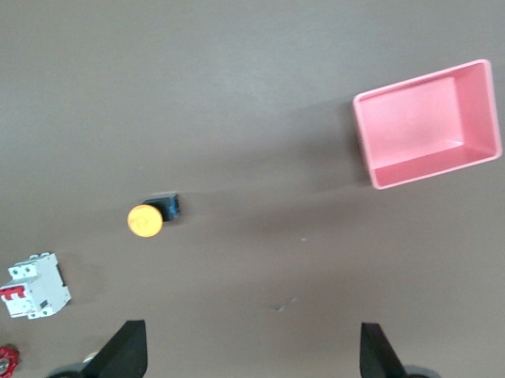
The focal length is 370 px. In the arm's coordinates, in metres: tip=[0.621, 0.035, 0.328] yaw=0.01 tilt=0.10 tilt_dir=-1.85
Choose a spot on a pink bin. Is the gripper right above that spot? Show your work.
Pink bin: pixel (428, 125)
Going straight down, the gripper lands at: (277, 192)
Offset right in the image ≈ 0.192 m
Offset up in the image ≈ 0.087 m
Image right, in the arm's axes = (cos(yaw), sin(yaw)) = (cos(0.01), sin(0.01)) = (1.000, 0.010)
Image up, in the arm's axes = (-sin(yaw), cos(yaw)) = (-0.010, 1.000)
Move = offset right * image right + offset up * image up = 0.192 * (1.000, 0.010) + 0.087 * (-0.010, 1.000) = (0.191, 0.089) m
New position = tip + move = (0.621, 0.035) + (0.191, 0.089) = (0.812, 0.124) m
Length of the move = sqrt(0.191^2 + 0.089^2) = 0.211 m
Lined up (within 0.02 m)? 0.211 >= 0.02, so no
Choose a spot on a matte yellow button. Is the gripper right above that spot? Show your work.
Matte yellow button: pixel (145, 221)
Going straight down, the gripper lands at: (277, 192)
Offset right in the image ≈ -0.150 m
Offset up in the image ≈ -0.018 m
Image right, in the arm's axes = (cos(yaw), sin(yaw)) = (cos(0.01), sin(0.01)) = (1.000, 0.010)
Image up, in the arm's axes = (-sin(yaw), cos(yaw)) = (-0.010, 1.000)
Move = offset right * image right + offset up * image up = -0.150 * (1.000, 0.010) + (-0.018) * (-0.010, 1.000) = (-0.150, -0.019) m
New position = tip + move = (0.621, 0.035) + (-0.150, -0.019) = (0.471, 0.016) m
Length of the move = sqrt((-0.150)^2 + (-0.019)^2) = 0.151 m
Lined up (within 0.02 m)? 0.151 >= 0.02, so no
